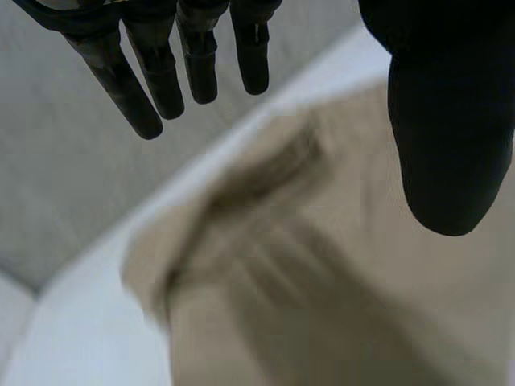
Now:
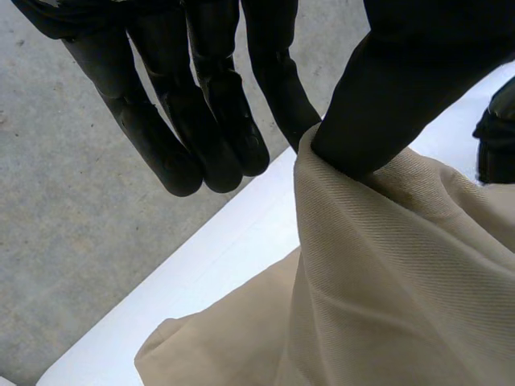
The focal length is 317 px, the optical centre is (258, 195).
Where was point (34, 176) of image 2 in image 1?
[29, 94]
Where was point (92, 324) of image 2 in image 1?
[95, 247]
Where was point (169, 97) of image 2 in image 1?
moved
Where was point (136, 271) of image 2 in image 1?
[137, 199]
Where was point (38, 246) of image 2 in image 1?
[39, 166]
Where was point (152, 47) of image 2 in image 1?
on the gripper
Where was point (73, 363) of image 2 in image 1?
[76, 279]
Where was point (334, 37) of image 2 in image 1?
out of view
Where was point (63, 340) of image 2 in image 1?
[69, 260]
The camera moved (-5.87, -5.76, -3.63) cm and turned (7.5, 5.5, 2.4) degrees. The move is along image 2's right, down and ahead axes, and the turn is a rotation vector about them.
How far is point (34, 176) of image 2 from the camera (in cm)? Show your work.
Same point in image 1: (29, 94)
Lens distortion: small
With the camera's turn undone = (29, 94) rotated by (-7.5, -5.5, -2.4) degrees = (-16, 143)
Disparity in x = -16 - 34 = -50 px
Pixels from centre = -16 - 258 = -274 px
Depth = (focal length * move right - pixels from centre * move ahead) / disparity = (317 * (-5.87) - (-274) * (-3.63)) / (-50) = (-1860.79 - 994.62) / (-50) = -2855.41 / (-50) = 57.1 cm
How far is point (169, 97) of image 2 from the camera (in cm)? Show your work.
Same point in image 1: it moved, so can't triangulate
Depth ≈ 12.5 cm
